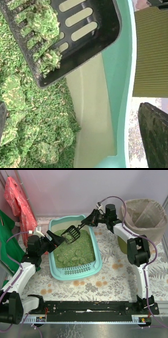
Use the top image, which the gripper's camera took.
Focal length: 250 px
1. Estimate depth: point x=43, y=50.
Approximately 214mm
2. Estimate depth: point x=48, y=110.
Approximately 374mm
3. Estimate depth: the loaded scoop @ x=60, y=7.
Approximately 229mm
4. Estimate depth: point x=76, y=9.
Approximately 240mm
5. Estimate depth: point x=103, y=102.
Approximately 387mm
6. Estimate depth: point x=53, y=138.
Approximately 372mm
